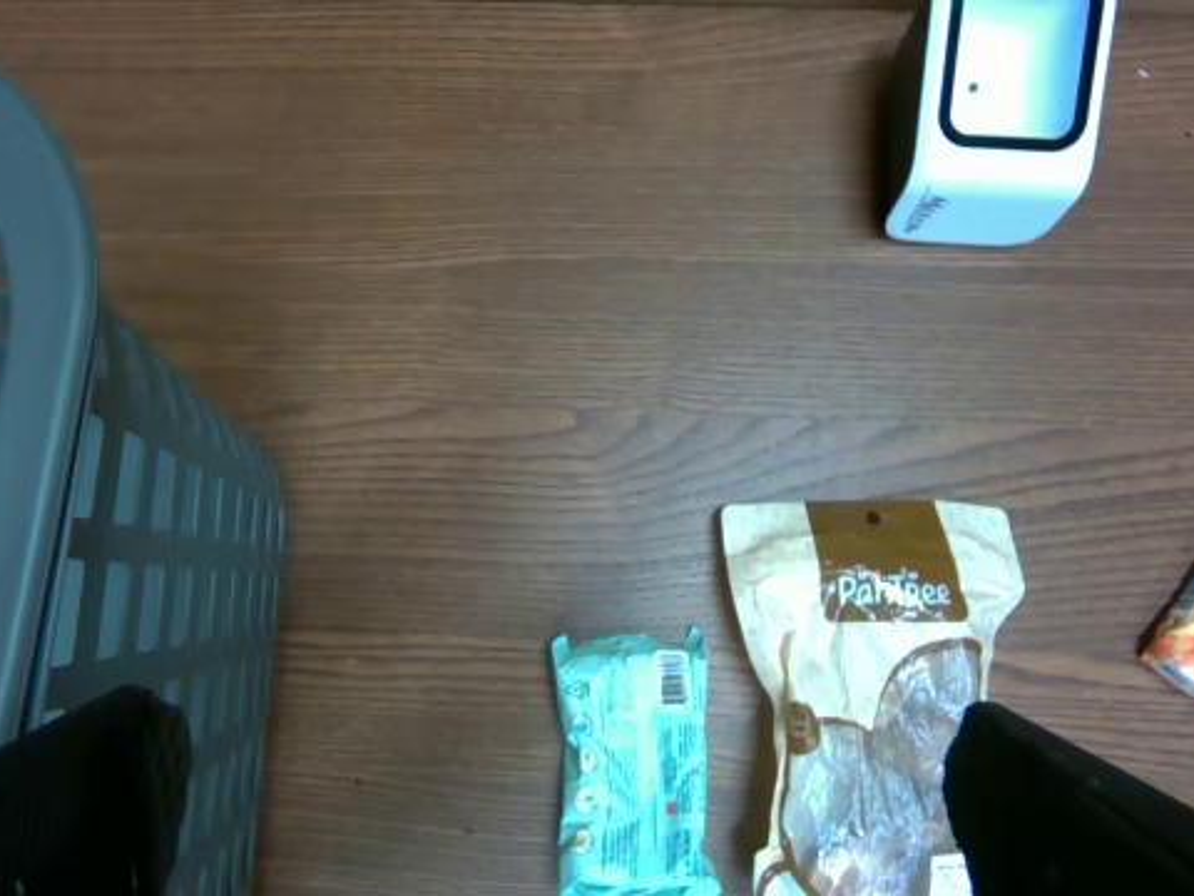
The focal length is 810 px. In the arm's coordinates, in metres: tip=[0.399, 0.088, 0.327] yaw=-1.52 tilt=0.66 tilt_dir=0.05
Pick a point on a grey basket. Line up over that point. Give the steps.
Grey basket: pixel (23, 518)
Where the gripper would land: (559, 645)
Error right in the picture ≈ -0.087 m
Error up in the picture ≈ 0.028 m
Picture right, in the arm's axes = (cos(yaw), sin(yaw)) = (cos(-1.52), sin(-1.52)) = (0.051, -0.999)
Picture up, in the arm's axes = (-sin(yaw), cos(yaw)) = (0.999, 0.051)
Move = error right × picture right + error up × picture up = -0.087 × (0.051, -0.999) + 0.028 × (0.999, 0.051) = (0.024, 0.088) m
New position = tip + move = (0.399, 0.088) + (0.024, 0.088) = (0.423, 0.176) m
Distance to move = √(0.024² + 0.088²) = 0.091 m
Lined up before moving (within 0.02 m)? 0.091 ≥ 0.02, so no
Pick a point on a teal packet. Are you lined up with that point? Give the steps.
Teal packet: pixel (633, 680)
Where the gripper would land: (559, 645)
Error right in the picture ≈ 0.036 m
Error up in the picture ≈ -0.017 m
Picture right, in the arm's axes = (cos(yaw), sin(yaw)) = (cos(-1.52), sin(-1.52)) = (0.051, -0.999)
Picture up, in the arm's axes = (-sin(yaw), cos(yaw)) = (0.999, 0.051)
Move = error right × picture right + error up × picture up = 0.036 × (0.051, -0.999) + (-0.017) × (0.999, 0.051) = (-0.015, -0.037) m
New position = tip + move = (0.399, 0.088) + (-0.015, -0.037) = (0.384, 0.051) m
Distance to move = √((-0.015)² + (-0.037)²) = 0.040 m
Lined up (within 0.02 m)? 0.040 ≥ 0.02, so no
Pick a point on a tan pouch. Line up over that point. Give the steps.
Tan pouch: pixel (874, 583)
Where the gripper would land: (559, 645)
Error right in the picture ≈ 0.152 m
Error up in the picture ≈ 0.030 m
Picture right, in the arm's axes = (cos(yaw), sin(yaw)) = (cos(-1.52), sin(-1.52)) = (0.051, -0.999)
Picture up, in the arm's axes = (-sin(yaw), cos(yaw)) = (0.999, 0.051)
Move = error right × picture right + error up × picture up = 0.152 × (0.051, -0.999) + 0.030 × (0.999, 0.051) = (0.038, -0.150) m
New position = tip + move = (0.399, 0.088) + (0.038, -0.150) = (0.437, -0.062) m
Distance to move = √(0.038² + (-0.150)²) = 0.155 m
Lined up before moving (within 0.02 m)? 0.155 ≥ 0.02, so no
